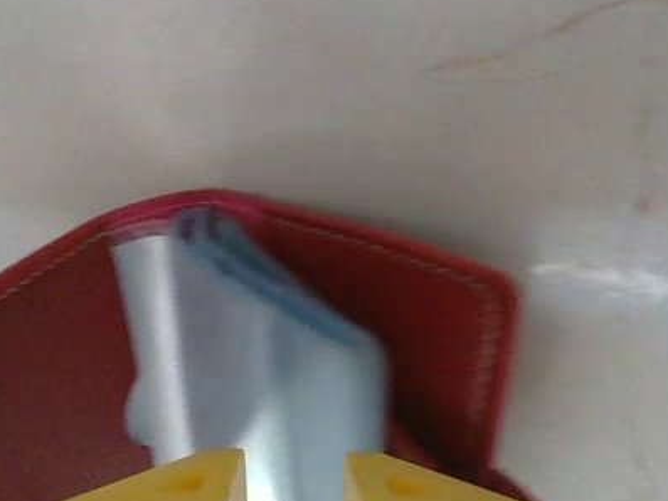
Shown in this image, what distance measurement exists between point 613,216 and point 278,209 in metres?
0.065

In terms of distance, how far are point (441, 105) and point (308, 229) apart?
36 mm

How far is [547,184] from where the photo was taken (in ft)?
0.405

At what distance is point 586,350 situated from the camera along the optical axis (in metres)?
0.135

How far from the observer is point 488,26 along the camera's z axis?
0.115m

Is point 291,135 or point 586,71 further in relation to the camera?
point 291,135

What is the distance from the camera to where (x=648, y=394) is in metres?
0.135

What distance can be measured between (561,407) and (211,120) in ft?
0.317

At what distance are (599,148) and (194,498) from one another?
8.9 centimetres

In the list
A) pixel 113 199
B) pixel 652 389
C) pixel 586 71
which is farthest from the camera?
pixel 113 199

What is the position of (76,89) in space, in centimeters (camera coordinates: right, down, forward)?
(-6.0, -3.8, 15.0)

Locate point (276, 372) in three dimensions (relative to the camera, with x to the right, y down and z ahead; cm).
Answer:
(-1.0, 2.2, 11.7)

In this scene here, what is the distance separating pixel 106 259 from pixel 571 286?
93 mm

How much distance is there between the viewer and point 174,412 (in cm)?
14.2

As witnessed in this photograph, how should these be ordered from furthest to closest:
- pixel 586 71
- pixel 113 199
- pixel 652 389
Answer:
pixel 113 199
pixel 652 389
pixel 586 71

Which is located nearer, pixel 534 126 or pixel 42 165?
pixel 534 126

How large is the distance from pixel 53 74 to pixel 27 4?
0.016 m

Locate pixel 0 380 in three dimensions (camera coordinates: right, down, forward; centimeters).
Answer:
(-6.0, 2.3, 11.4)

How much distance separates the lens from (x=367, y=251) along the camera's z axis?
12.7 centimetres

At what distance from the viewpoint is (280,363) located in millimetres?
116

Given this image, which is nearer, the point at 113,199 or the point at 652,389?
the point at 652,389

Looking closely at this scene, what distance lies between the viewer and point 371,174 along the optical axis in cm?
13.5

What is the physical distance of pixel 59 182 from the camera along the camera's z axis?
165 mm
